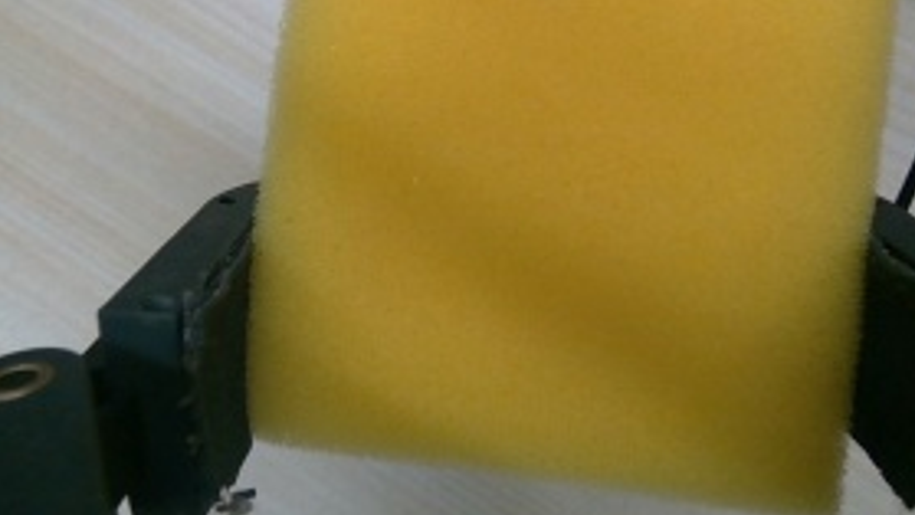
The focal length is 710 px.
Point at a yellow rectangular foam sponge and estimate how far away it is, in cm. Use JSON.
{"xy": [562, 218], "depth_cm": 7.8}
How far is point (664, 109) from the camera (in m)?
0.077
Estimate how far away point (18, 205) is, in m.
0.213
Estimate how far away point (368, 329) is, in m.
0.079
